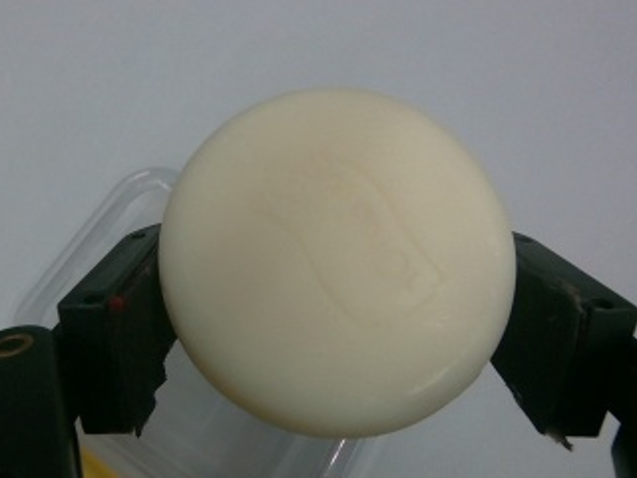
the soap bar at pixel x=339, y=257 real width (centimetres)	6.0
